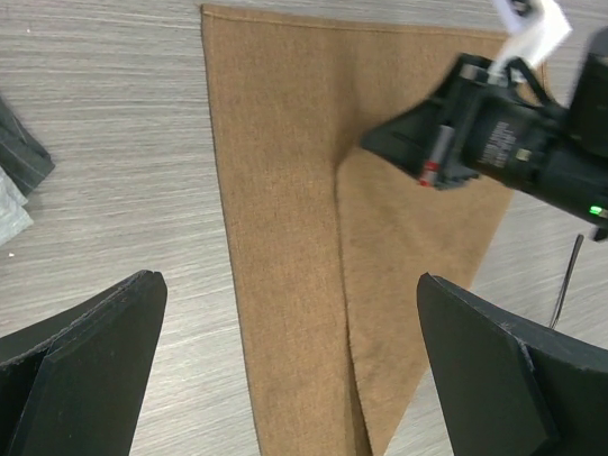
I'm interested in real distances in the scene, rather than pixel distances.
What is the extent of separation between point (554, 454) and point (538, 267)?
59.4cm

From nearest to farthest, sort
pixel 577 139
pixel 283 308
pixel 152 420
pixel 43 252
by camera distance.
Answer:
pixel 577 139, pixel 43 252, pixel 152 420, pixel 283 308

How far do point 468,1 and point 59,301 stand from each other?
1.777 feet

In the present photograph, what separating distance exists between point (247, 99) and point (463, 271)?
323mm

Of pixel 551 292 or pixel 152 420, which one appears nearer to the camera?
pixel 152 420

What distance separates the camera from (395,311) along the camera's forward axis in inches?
18.93

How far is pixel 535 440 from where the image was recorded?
0.254 ft

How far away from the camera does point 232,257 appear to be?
392 millimetres

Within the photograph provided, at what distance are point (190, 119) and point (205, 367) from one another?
0.214 metres

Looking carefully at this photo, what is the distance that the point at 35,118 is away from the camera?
1.048ft

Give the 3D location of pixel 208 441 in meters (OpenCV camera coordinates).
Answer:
(-0.084, 0.188, 0.386)

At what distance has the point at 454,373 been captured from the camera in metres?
0.115

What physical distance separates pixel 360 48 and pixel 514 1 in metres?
0.183

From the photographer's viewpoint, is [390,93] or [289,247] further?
[390,93]

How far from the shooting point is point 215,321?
387 millimetres

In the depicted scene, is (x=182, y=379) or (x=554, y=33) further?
(x=182, y=379)

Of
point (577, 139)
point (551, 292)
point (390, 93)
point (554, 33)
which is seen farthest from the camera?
point (551, 292)

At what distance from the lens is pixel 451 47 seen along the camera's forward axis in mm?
514

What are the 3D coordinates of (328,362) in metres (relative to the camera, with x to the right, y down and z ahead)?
(0.025, 0.134, 0.442)

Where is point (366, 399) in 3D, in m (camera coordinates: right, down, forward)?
(0.066, 0.181, 0.465)

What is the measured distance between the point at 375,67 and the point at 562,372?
43.9 cm

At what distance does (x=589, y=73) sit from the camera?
0.231m

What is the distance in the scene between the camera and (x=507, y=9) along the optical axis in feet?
0.978
